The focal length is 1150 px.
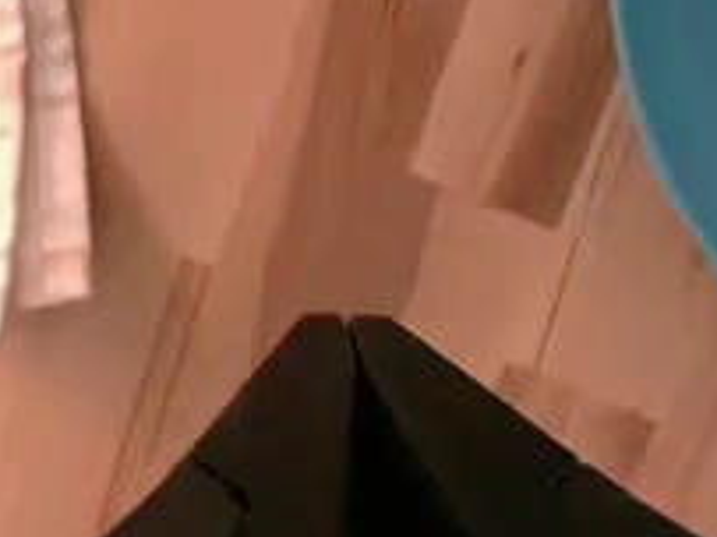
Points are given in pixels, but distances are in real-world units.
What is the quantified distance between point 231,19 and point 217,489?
28.0 cm

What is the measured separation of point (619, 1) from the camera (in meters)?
0.287

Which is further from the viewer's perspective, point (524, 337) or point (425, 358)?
point (524, 337)

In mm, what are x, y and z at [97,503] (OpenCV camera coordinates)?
(-85, 75, 368)

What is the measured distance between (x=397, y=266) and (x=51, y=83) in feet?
0.392

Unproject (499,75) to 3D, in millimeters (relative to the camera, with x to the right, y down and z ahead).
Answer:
(39, -54, 321)

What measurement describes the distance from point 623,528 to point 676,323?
0.863 ft

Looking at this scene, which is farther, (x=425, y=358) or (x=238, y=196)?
(x=238, y=196)

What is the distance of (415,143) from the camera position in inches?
12.96

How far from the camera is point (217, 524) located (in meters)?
0.066

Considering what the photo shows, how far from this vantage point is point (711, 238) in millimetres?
305

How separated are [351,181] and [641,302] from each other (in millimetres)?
87

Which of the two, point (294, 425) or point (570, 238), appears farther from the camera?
point (570, 238)

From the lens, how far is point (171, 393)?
0.357 metres

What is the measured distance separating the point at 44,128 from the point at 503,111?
0.138m

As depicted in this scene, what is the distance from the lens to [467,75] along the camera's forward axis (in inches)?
12.73

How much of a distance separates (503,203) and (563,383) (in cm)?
5.3

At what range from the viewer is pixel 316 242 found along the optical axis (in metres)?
0.340

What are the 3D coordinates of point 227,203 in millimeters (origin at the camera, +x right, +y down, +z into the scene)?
(-40, -20, 343)

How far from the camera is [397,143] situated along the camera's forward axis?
13.00 inches

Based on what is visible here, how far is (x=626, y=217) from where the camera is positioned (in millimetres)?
320
